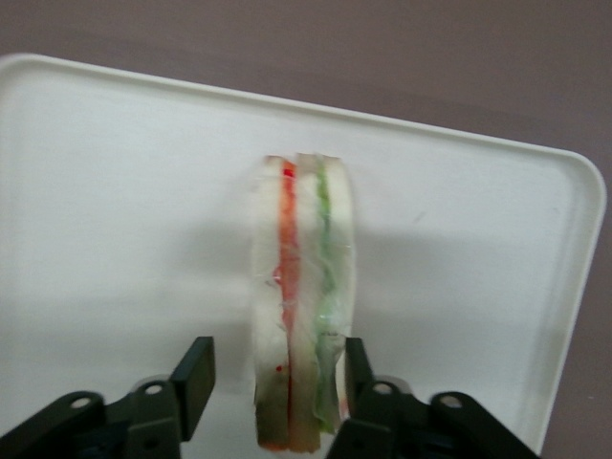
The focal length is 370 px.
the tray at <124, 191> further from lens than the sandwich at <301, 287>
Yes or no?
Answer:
Yes.
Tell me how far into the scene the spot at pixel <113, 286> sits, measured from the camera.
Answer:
0.223 m, roughly.
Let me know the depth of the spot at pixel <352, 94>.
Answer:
It's about 0.223 m away.
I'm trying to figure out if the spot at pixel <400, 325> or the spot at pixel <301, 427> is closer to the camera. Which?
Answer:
The spot at pixel <301, 427> is nearer.
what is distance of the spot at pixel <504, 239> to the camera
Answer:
0.247 m or so.
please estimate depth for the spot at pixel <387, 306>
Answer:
It's 0.246 m away.
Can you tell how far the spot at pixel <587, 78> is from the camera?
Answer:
It's about 0.238 m away.
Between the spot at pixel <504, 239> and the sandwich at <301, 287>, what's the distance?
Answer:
I get 0.155 m.
